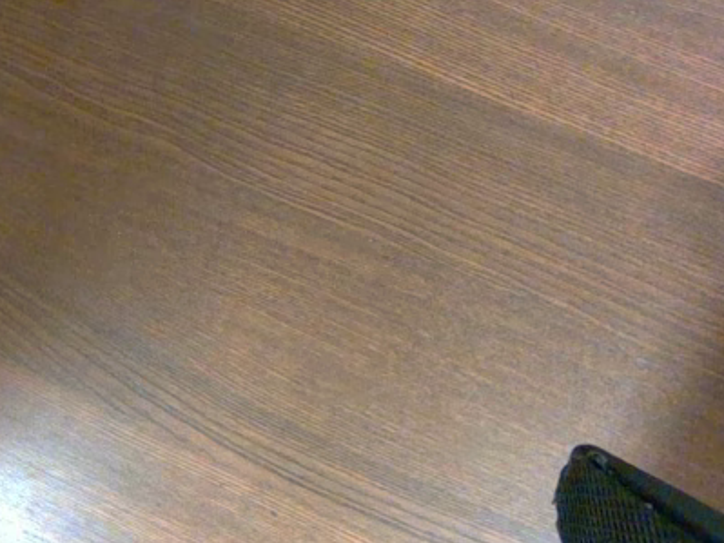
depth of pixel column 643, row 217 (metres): 0.38
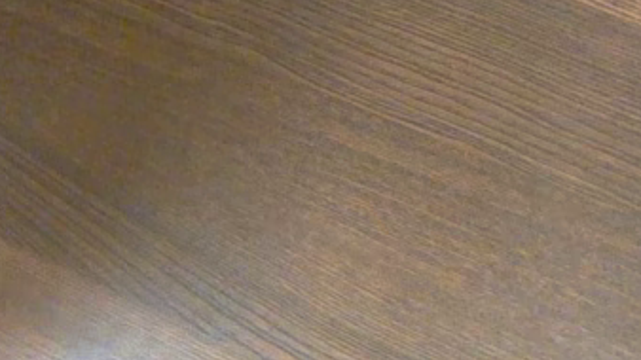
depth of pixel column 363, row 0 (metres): 0.38
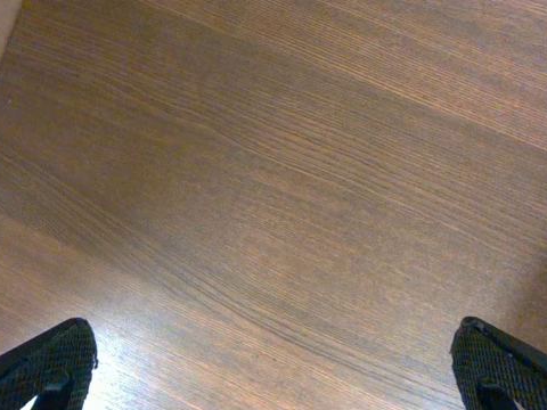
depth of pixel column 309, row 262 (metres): 0.37
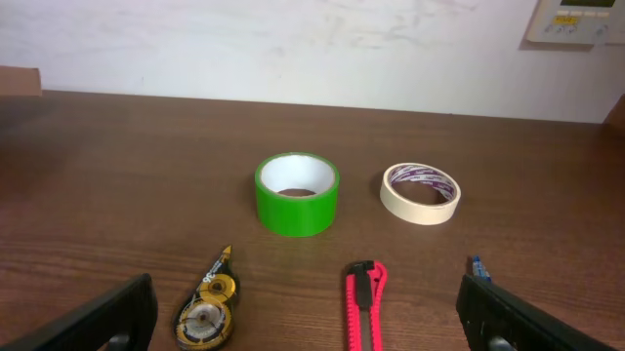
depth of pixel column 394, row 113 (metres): 0.60
